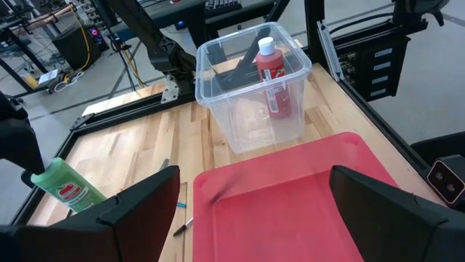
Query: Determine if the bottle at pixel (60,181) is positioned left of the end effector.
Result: Yes
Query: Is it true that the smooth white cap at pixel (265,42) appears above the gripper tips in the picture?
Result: Yes
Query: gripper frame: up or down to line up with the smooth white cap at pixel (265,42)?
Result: Up
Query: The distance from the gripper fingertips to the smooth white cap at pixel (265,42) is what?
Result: 35.6 cm
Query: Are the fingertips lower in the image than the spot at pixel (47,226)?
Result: No
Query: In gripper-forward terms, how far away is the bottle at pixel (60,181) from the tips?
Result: 22.3 cm
